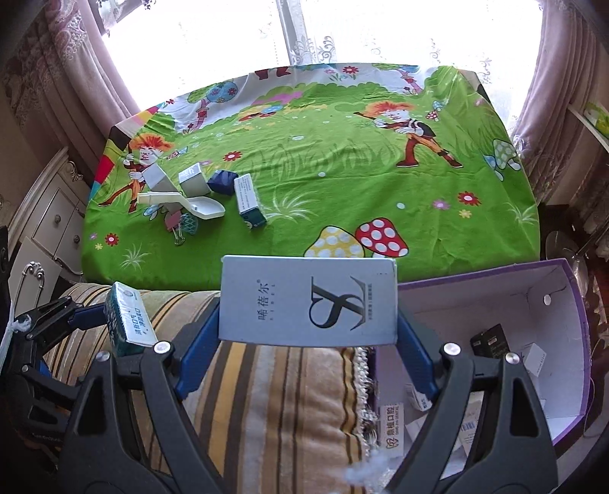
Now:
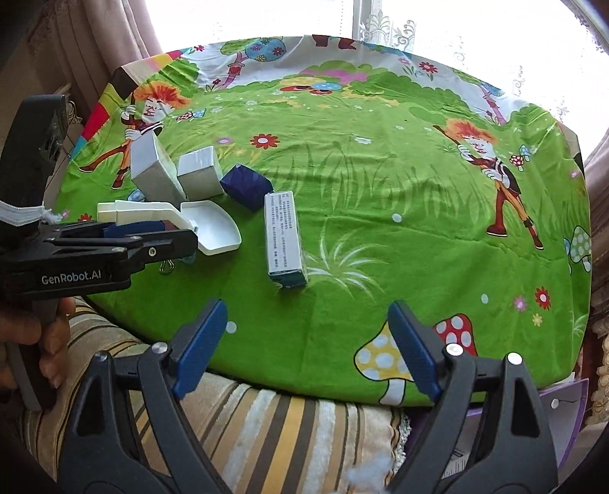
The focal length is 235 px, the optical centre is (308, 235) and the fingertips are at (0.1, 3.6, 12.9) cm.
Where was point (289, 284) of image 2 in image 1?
[255, 222]
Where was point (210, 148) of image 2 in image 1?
[197, 164]
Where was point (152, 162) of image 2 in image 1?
[161, 177]
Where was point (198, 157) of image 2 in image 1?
[190, 170]
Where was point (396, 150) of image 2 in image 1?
[322, 137]
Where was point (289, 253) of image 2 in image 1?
[250, 201]
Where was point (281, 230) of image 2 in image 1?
[244, 192]
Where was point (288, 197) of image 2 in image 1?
[247, 176]
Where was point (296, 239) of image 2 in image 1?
[254, 195]
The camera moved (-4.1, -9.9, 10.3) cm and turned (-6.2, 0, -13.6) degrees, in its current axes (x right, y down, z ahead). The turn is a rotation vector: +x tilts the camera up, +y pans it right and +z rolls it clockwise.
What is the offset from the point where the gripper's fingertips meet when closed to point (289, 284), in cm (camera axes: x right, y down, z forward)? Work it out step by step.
In image 1: (255, 222)
Lens distortion: small
Without the rotation = (255, 222) rotated by (6.2, 0, 13.6) degrees = (262, 184)
Parallax in y = 184 - 284 = -100 px
Pixels from centre = 184 - 235 = -51 px
Depth = (focal length * move down - pixels from centre * move ahead) / parallax = (235 * (-9.9) - (-51) * 10.3) / (-100) = (-2326.5 - (-525.3)) / (-100) = -1801.2 / (-100) = 18.0 cm
Right of the camera = (x - centre x) * depth / focal length = (289 - 308) * 18.0 / 235 = -1.5 cm
Down from the camera = (y - centre y) * depth / focal length = (284 - 235) * 18.0 / 235 = 3.8 cm
From the fingertips = (right, down, depth) - fingertips = (-1.5, 3.8, 18.0) - (0.1, 3.6, 12.9) = (-1.6, 0.2, 5.1) cm
Between the fingers? no
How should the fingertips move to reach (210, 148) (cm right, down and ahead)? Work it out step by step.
In image 1: (197, 164)
Lens distortion: too large to triangulate
Depth by eye ~ 21.2 cm
Right of the camera ~ -9.9 cm
Down from the camera ~ -8.9 cm
From the fingertips = (right, down, depth) - fingertips = (-9.9, -8.9, 21.2) - (0.1, 3.6, 12.9) = (-10.0, -12.5, 8.3) cm
Between the fingers? no
